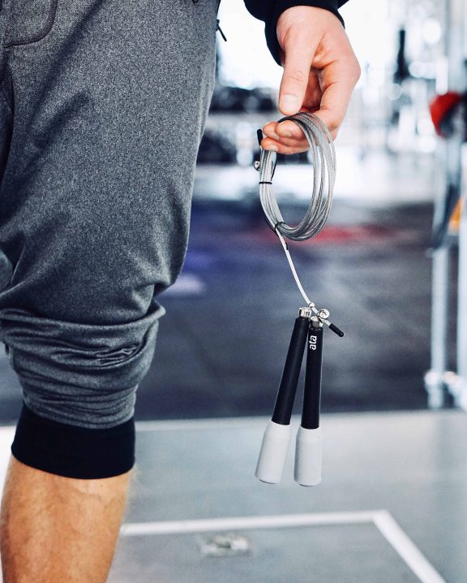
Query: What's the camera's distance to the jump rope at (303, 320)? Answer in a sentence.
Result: The jump rope at (303, 320) appears at a camera distance of 1.137 metres.
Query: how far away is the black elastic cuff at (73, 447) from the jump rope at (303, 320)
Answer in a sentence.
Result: The Euclidean distance from the jump rope at (303, 320) to the black elastic cuff at (73, 447) measures 0.276 metres.
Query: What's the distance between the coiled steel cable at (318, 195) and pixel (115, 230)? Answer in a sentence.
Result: Measured in 3D, the distance from the coiled steel cable at (318, 195) to pixel (115, 230) is 0.200 metres.
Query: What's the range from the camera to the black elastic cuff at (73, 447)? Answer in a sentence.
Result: Looking through the camera, the black elastic cuff at (73, 447) is about 1.214 metres away.
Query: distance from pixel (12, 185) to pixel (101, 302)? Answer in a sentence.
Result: The estimated distance from pixel (101, 302) to pixel (12, 185) is 0.144 metres.
